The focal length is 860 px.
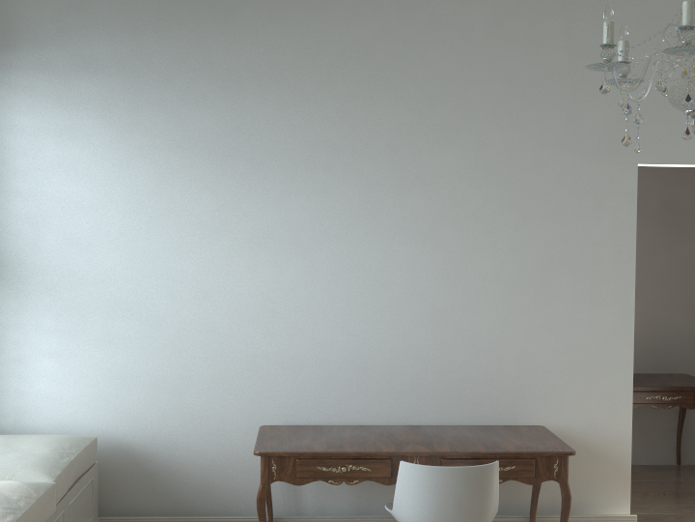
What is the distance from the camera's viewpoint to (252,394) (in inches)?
172

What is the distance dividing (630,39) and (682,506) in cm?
280

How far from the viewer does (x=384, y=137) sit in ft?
14.3

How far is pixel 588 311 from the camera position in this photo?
4441mm

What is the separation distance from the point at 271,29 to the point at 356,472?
7.24 ft

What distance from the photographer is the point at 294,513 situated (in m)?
4.39

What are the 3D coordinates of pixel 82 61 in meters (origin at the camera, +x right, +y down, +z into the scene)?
(-1.32, -1.00, 4.28)

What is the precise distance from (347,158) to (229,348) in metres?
1.14

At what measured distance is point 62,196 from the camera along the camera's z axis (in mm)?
4296

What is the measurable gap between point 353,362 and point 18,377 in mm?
1691

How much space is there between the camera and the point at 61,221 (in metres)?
4.30

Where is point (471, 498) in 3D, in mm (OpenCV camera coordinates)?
(491, 938, 3383)

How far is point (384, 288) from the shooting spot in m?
4.38

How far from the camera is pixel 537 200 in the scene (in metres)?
4.41

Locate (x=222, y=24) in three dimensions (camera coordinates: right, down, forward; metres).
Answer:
(-0.63, -1.19, 4.31)

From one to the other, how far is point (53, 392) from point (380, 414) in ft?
5.45

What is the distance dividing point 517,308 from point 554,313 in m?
0.19

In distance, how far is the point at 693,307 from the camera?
6.13 m
